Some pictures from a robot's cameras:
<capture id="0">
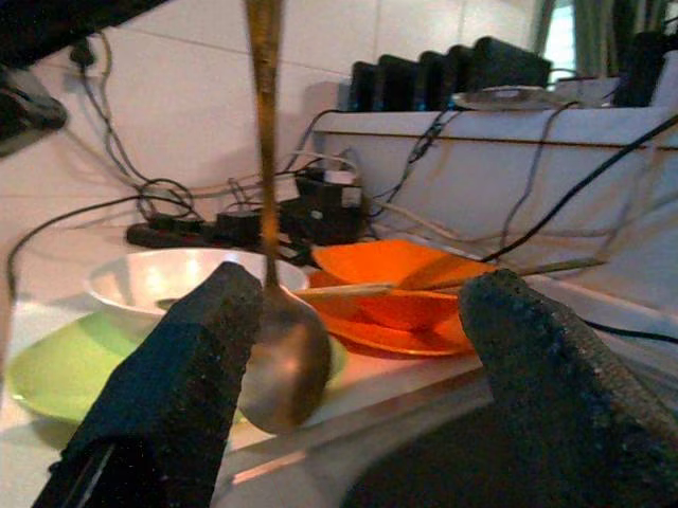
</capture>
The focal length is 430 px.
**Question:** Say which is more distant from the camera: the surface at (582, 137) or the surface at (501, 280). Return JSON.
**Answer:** {"result": "surface at (582, 137)"}

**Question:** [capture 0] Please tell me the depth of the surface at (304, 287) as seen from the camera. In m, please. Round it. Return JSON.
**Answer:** {"result_m": 0.32}

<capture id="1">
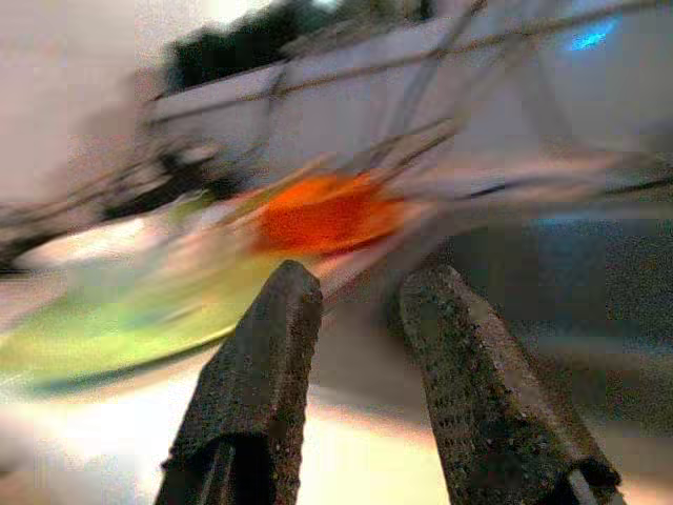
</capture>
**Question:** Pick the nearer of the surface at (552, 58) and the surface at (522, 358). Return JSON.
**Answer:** {"result": "surface at (522, 358)"}

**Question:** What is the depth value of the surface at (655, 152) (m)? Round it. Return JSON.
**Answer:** {"result_m": 0.45}

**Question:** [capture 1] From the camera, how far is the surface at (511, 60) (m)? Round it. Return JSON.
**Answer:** {"result_m": 0.48}

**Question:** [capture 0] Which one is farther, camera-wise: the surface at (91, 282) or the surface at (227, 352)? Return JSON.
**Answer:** {"result": "surface at (91, 282)"}

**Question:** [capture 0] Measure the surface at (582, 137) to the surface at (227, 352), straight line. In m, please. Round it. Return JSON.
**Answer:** {"result_m": 0.47}

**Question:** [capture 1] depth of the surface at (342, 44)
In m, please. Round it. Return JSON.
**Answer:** {"result_m": 0.57}

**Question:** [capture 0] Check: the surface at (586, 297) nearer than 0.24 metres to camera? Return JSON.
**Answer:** {"result": false}

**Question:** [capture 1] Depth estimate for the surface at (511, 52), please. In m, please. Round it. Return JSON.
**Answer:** {"result_m": 0.48}

